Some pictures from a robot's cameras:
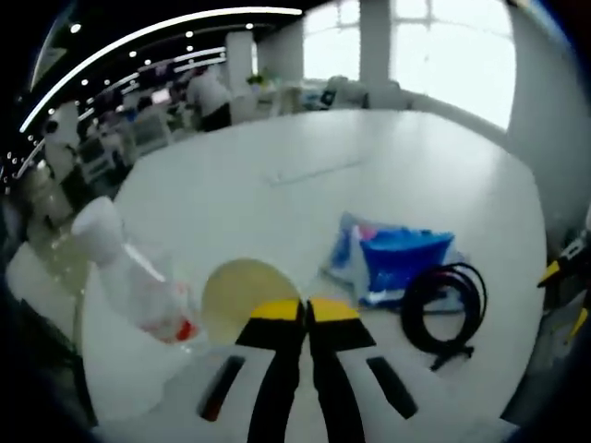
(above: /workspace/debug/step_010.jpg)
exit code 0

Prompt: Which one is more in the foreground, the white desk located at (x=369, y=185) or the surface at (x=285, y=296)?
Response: The surface at (x=285, y=296).

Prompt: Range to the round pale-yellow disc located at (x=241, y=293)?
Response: 114 mm.

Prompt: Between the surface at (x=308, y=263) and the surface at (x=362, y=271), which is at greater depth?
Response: The surface at (x=308, y=263).

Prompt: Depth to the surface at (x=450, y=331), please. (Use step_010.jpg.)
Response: 150 mm.

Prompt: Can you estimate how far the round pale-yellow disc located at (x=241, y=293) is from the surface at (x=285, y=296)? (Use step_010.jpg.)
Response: 29 mm.

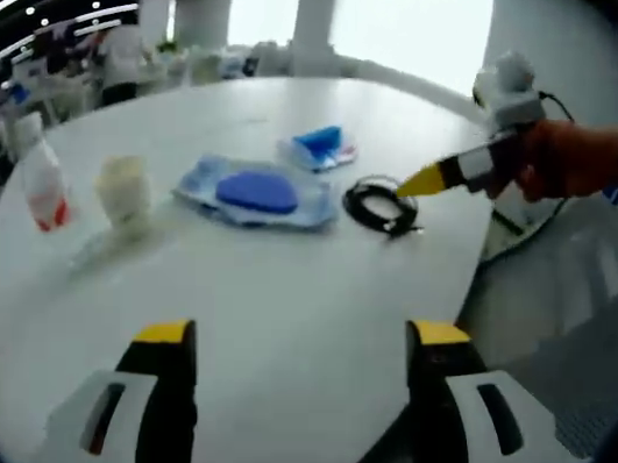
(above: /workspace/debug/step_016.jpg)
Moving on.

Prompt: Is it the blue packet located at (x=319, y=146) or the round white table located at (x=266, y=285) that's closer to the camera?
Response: The round white table.

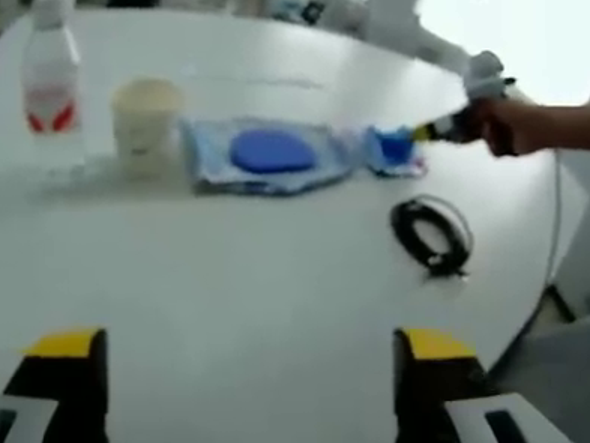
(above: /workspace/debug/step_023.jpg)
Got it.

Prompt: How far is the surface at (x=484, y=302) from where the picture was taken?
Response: 319 mm.

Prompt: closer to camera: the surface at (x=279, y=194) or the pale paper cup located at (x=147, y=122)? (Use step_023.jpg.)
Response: The pale paper cup located at (x=147, y=122).

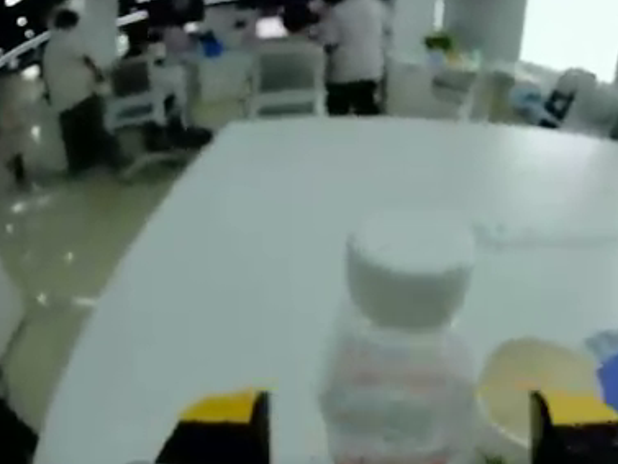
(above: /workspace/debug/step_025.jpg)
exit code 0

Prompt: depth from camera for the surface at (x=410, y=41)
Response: 4554 mm.

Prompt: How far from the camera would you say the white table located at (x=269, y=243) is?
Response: 394 mm.

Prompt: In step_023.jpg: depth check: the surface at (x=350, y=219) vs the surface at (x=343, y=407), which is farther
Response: The surface at (x=350, y=219).

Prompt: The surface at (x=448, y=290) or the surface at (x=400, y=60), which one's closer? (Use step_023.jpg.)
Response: The surface at (x=448, y=290).

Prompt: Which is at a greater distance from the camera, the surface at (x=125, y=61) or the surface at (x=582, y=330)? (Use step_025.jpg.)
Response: The surface at (x=125, y=61).

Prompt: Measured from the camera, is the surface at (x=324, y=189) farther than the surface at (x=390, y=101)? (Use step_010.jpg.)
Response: No.

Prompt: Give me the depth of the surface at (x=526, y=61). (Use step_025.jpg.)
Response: 3339 mm.

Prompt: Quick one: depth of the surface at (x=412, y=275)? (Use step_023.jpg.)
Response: 311 mm.

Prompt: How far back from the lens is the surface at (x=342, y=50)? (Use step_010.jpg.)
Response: 2486 mm.

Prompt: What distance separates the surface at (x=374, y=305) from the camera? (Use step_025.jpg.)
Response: 75 mm.

